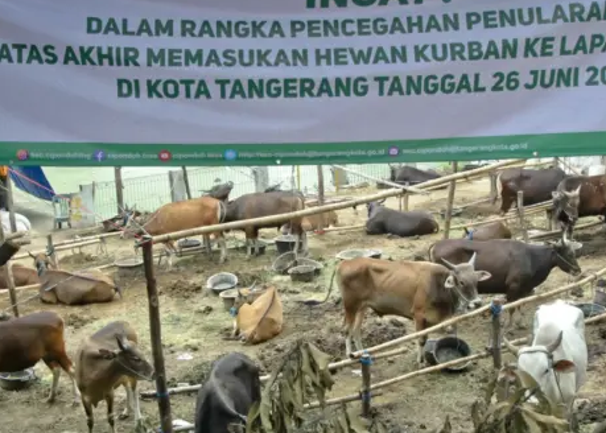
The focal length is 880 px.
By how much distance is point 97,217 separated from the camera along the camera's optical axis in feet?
67.9

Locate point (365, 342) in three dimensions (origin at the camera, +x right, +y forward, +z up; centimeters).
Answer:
(82, 1170, -167)

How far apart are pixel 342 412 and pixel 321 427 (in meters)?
0.12

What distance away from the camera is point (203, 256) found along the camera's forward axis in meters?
17.0

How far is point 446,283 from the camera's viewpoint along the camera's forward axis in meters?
11.0

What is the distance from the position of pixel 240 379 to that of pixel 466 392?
304 centimetres

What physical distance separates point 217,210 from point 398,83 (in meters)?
13.7

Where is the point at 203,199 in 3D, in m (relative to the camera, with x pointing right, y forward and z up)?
(-1.94, 17.16, 0.32)

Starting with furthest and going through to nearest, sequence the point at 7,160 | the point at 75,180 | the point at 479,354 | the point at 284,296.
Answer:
the point at 75,180 → the point at 284,296 → the point at 479,354 → the point at 7,160

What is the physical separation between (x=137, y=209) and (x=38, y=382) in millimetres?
11999

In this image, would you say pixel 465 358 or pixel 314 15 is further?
pixel 465 358

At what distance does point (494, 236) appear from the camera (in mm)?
15079

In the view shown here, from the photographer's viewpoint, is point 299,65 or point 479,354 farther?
point 479,354

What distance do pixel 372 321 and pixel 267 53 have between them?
9426mm

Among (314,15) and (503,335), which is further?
(503,335)

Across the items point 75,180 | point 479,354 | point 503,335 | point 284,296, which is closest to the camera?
point 479,354

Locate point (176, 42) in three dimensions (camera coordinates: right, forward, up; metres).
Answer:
(-0.51, 3.57, 0.70)

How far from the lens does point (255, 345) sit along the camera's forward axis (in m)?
11.8

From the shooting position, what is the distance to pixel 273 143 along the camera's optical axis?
11.9 feet

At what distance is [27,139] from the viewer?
3537 millimetres

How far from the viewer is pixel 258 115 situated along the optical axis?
142 inches

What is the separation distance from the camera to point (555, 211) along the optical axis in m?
15.9

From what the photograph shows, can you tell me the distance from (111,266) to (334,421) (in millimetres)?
12672
